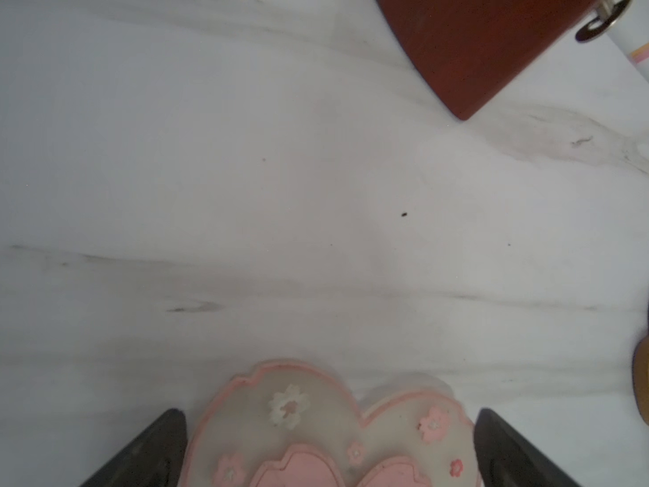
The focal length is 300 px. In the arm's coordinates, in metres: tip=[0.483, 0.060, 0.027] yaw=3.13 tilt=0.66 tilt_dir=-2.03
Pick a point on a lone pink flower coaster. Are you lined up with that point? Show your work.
Lone pink flower coaster: at (324, 464)
Going straight down, the gripper lands at: (311, 409)
Error right in the image ≈ 0.005 m
Error up in the image ≈ -0.019 m
Image right, in the arm's axes = (cos(yaw), sin(yaw)) = (cos(3.13), sin(3.13)) = (-1.000, 0.012)
Image up, in the arm's axes = (-sin(yaw), cos(yaw)) = (-0.012, -1.000)
Move = error right · image right + error up · image up = 0.005 · (-1.000, 0.012) + (-0.019) · (-0.012, -1.000) = (-0.005, 0.019) m
Target = tip + move = (0.483, 0.060) + (-0.005, 0.019) = (0.478, 0.079) m
Length of the move = √((-0.005)² + 0.019²) = 0.01965 m
Lined up (within 0.02 m)? 0.01965 < 0.02, so yes
